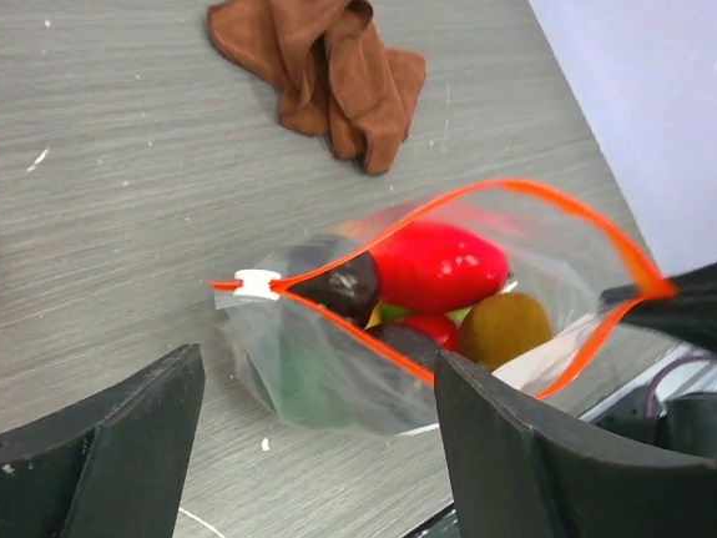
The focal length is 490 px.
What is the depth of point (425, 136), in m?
0.534
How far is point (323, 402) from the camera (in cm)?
29.2
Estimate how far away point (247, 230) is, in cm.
41.4
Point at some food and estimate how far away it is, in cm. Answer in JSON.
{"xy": [505, 325], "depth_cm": 27.7}
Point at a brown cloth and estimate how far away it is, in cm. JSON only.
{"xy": [351, 88], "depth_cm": 44.6}
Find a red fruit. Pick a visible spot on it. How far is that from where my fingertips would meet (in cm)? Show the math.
Where the fingertips would meet: pixel (317, 357), depth ≈ 14.9 cm
Red fruit: pixel (439, 269), depth ≈ 28.8 cm
Ahead = object depth - fingertip depth = 28.8 - 14.9 = 13.9 cm
Right of the fingertips ≈ 7.0 cm
Down from the fingertips ≈ -3.6 cm
Straight-line distance = √(ahead² + right² + down²) = √(13.9² + 7.0² + (-3.6)²) = 16.0 cm
